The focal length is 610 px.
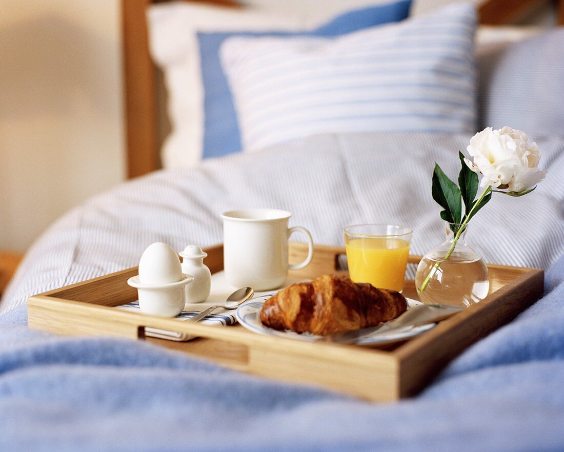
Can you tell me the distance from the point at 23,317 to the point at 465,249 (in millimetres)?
600

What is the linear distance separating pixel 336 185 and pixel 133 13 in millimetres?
1495

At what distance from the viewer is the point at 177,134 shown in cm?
230

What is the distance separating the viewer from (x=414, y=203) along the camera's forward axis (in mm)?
1241

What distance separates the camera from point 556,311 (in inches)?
26.7

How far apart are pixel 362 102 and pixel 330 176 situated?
36 centimetres

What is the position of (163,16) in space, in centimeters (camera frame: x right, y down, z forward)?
(-44, -78, 228)

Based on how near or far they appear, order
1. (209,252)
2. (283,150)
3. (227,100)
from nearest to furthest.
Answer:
(209,252)
(283,150)
(227,100)

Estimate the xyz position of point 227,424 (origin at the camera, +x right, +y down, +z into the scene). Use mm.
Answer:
(-41, 152, 467)

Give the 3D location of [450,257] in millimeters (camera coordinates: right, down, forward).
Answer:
(227, 42, 820)

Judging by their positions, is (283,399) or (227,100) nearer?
(283,399)

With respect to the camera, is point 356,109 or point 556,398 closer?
point 556,398

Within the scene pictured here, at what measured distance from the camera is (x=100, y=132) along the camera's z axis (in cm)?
246

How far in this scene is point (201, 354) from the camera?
669mm

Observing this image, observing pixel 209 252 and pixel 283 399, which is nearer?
pixel 283 399

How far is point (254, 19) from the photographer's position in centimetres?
217

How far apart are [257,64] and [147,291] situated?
1129mm

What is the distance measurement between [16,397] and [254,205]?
785 millimetres

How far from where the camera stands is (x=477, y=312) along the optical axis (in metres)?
0.67

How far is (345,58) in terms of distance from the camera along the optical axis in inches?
63.9

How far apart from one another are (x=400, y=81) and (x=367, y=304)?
104 cm

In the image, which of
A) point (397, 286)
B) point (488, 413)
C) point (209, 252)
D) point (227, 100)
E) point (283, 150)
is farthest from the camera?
point (227, 100)

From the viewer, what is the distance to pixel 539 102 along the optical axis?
1.60m
